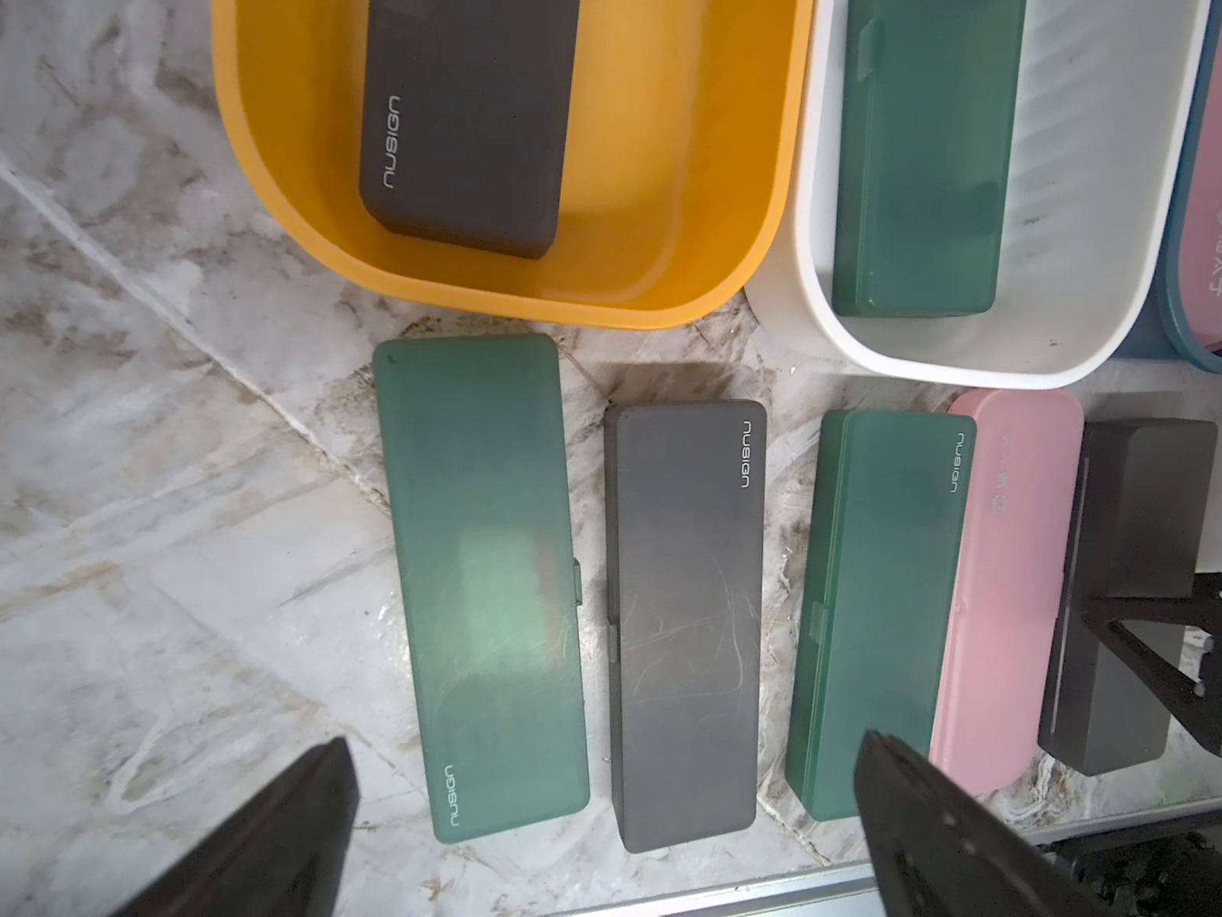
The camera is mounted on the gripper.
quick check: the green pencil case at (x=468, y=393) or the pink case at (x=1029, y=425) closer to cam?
The green pencil case.
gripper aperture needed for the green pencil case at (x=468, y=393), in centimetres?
6.9 centimetres.
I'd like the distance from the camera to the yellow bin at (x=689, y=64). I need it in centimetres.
21.4 centimetres.
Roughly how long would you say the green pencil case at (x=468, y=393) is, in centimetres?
19.1 centimetres.
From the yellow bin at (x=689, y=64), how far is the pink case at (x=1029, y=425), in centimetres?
23.2 centimetres.
